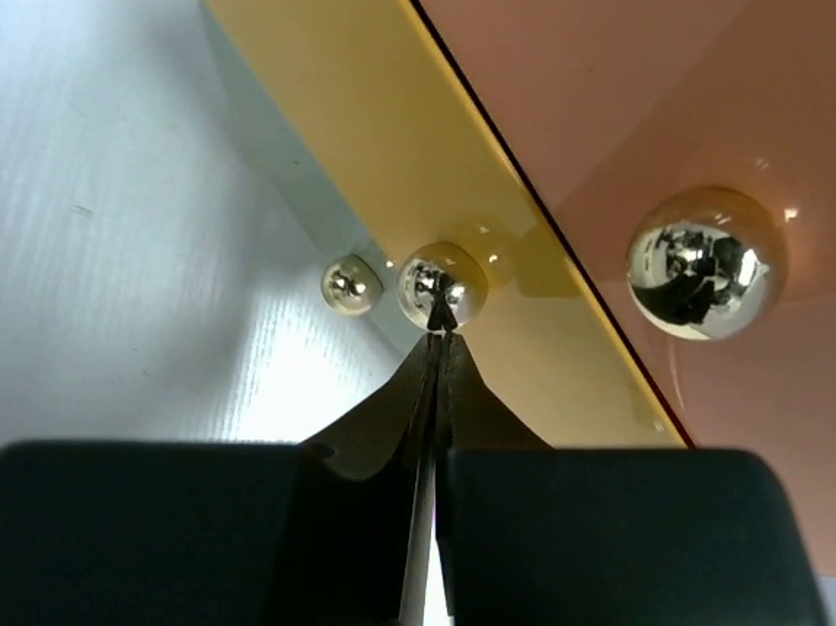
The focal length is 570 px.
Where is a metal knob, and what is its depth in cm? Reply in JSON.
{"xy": [707, 255], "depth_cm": 8.0}
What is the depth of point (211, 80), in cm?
24.4
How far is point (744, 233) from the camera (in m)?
0.079
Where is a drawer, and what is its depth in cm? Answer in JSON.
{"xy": [645, 64], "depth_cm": 7.9}
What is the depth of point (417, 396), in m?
0.101
